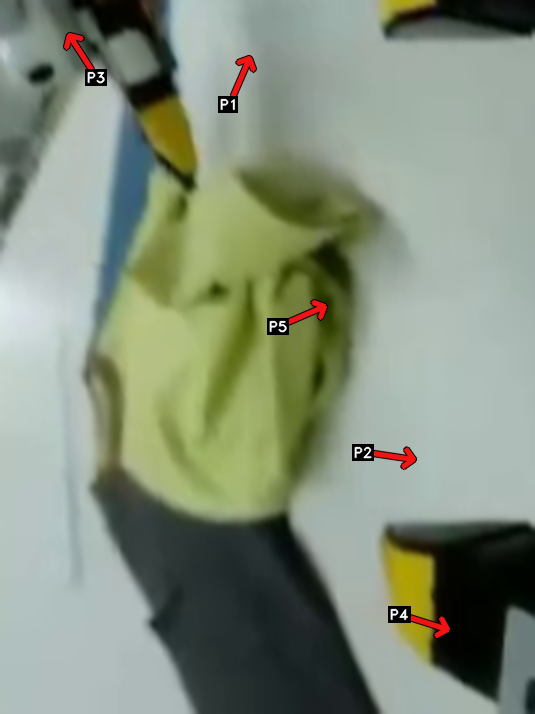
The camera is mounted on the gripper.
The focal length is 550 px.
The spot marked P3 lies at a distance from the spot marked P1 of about 13.7 centimeters.
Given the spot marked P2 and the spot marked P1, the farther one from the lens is the spot marked P1.
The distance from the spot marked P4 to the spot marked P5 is 20.4 centimeters.
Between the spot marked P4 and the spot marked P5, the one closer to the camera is the spot marked P4.
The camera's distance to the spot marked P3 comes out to 32.3 centimeters.
